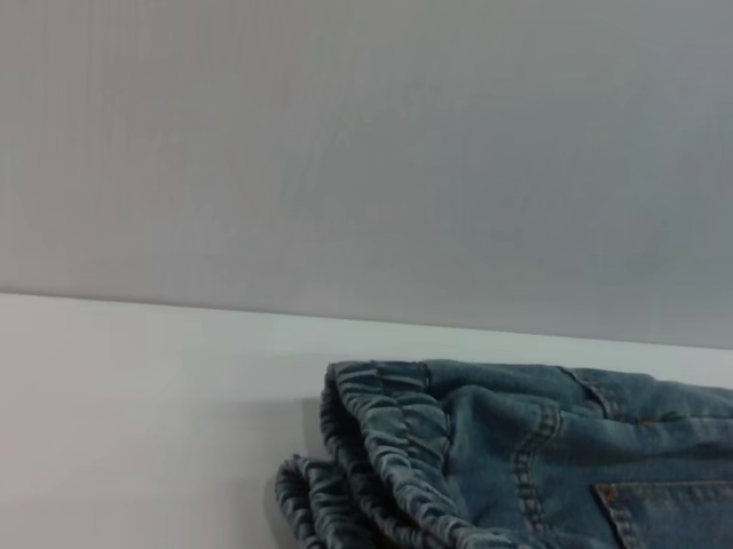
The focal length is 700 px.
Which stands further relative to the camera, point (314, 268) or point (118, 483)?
point (314, 268)

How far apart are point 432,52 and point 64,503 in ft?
0.742

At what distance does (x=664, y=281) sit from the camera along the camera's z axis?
405mm

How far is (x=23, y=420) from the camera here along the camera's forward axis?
0.278 metres

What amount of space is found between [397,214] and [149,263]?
4.87 inches

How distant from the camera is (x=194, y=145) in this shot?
1.000 feet

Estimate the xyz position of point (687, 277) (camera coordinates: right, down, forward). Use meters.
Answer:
(0.189, 0.000, 0.405)

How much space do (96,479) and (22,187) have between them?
0.131 meters

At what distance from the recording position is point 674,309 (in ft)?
1.379

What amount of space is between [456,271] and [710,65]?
0.497 ft

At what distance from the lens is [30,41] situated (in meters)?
0.266

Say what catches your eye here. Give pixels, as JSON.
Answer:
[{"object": "puckered elastic waist", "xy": [384, 439]}]

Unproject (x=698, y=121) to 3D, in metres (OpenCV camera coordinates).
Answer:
(0.162, -0.075, 0.336)

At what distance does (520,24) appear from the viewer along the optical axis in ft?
0.947

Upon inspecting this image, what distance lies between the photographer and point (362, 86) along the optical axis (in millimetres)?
297

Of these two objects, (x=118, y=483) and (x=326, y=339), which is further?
(x=326, y=339)

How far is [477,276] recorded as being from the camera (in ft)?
1.239
